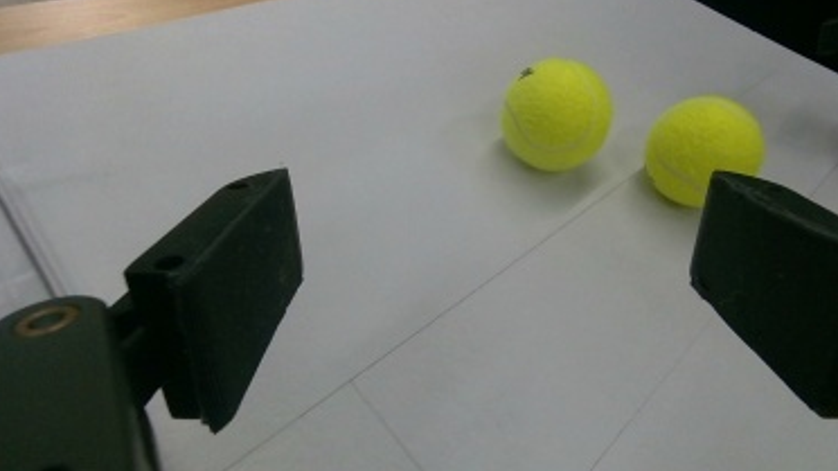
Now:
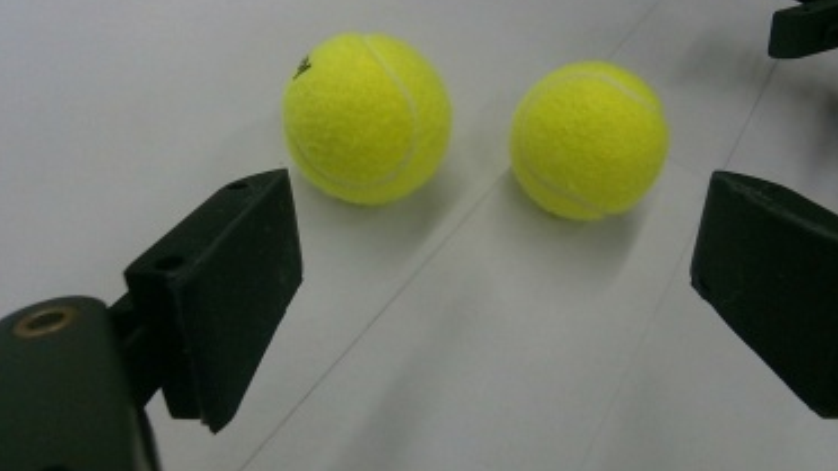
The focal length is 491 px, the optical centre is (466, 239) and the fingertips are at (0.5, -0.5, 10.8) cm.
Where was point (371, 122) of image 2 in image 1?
[570, 107]
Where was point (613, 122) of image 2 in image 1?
[727, 130]
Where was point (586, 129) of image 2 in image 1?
[707, 133]
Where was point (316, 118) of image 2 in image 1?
[535, 101]
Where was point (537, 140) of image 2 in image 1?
[670, 139]
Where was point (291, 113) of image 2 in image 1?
[517, 98]
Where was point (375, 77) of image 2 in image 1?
[575, 81]
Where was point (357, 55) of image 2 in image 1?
[564, 68]
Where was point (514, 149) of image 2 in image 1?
[649, 149]
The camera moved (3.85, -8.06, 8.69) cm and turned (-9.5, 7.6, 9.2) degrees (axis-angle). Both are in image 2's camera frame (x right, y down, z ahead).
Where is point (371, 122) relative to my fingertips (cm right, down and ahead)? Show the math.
Same point in image 1: (570, 107)
Lens distortion: small
Corrected for the turn = (570, 107) rotated by (9.5, -7.6, -9.2) degrees = (478, 7)
Parallax in y = 7 - 122 = -115 px
Pixels from centre = 7 - 239 = -232 px
Depth = (focal length * move down - pixels from centre * move ahead) / parallax = (491 * (-8.06) - (-232) * 8.69) / (-115) = (-3957.46 - (-2016.08)) / (-115) = -1941.38 / (-115) = 16.9 cm
Right of the camera = (x - centre x) * depth / focal length = (371 - 466) * 16.9 / 491 = -3.3 cm
Down from the camera = (y - centre y) * depth / focal length = (122 - 239) * 16.9 / 491 = -4.0 cm
From the fingertips = (right, down, depth) - fingertips = (-3.3, -4.0, 16.9) - (0.5, -0.5, 10.8) = (-3.8, -3.5, 6.1) cm
Between the fingers? no
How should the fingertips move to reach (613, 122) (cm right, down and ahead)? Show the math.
Same point in image 1: (727, 130)
Lens distortion: small
Corrected for the turn = (727, 130) rotated by (9.5, -7.6, -9.2) degrees = (634, 14)
Parallax in y = 14 - 122 = -108 px
Pixels from centre = 14 - 239 = -225 px
Depth = (focal length * move down - pixels from centre * move ahead) / parallax = (491 * (-8.06) - (-225) * 8.69) / (-108) = (-3957.46 - (-1955.25)) / (-108) = -2002.21 / (-108) = 18.5 cm
Right of the camera = (x - centre x) * depth / focal length = (613 - 466) * 18.5 / 491 = 5.5 cm
Down from the camera = (y - centre y) * depth / focal length = (122 - 239) * 18.5 / 491 = -4.4 cm
From the fingertips = (right, down, depth) - fingertips = (5.5, -4.4, 18.5) - (0.5, -0.5, 10.8) = (5.0, -3.9, 7.7) cm
Between the fingers? no
